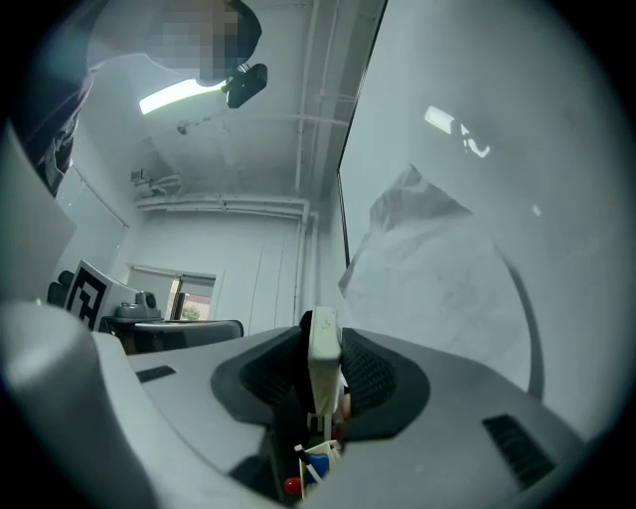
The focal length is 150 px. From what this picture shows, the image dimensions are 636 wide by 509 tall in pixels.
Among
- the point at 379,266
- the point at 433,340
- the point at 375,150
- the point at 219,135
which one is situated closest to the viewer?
the point at 433,340

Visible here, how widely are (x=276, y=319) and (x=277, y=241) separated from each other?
1129mm

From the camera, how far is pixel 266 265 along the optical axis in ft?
6.610

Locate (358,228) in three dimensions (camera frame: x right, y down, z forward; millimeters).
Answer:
(75, -54, 296)

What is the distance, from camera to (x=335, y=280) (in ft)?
5.934

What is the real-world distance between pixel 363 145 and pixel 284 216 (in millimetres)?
2154

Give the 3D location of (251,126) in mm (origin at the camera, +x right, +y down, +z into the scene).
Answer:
(-1004, -1858, 1661)

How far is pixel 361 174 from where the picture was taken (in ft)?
0.941

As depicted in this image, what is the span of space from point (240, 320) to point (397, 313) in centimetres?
199.4

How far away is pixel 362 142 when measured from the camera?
27.6 cm

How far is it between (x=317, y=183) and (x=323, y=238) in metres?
0.967

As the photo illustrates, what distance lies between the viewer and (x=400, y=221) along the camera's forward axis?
12.2 cm

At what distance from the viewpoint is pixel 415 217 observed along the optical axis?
0.342ft

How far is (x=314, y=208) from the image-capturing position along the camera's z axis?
264.7 cm

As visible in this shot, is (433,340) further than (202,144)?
No

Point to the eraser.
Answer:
(322, 364)

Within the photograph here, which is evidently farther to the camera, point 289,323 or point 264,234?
point 264,234

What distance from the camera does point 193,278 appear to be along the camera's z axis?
187.6cm

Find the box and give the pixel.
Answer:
[317,468]
